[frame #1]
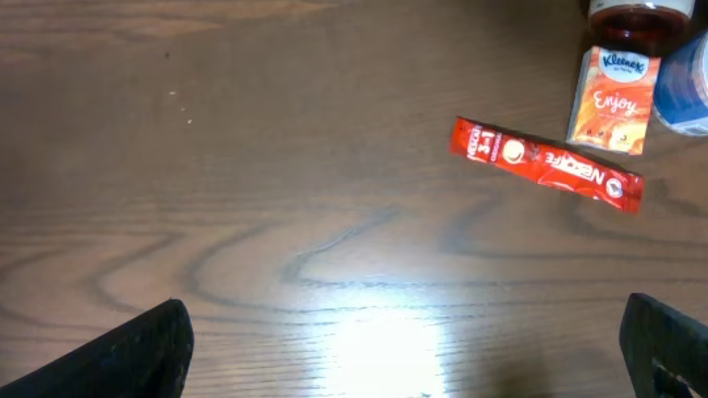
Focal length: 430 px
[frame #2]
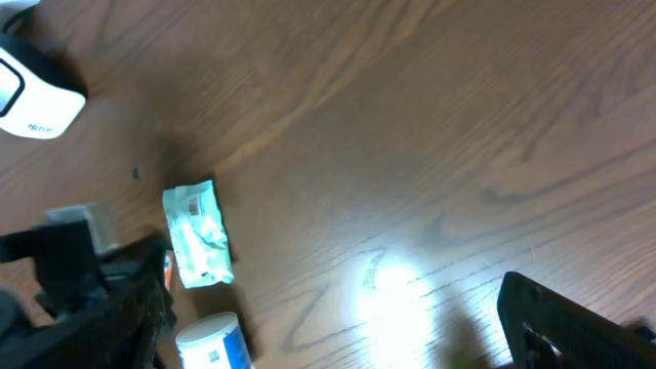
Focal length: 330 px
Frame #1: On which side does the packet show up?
right

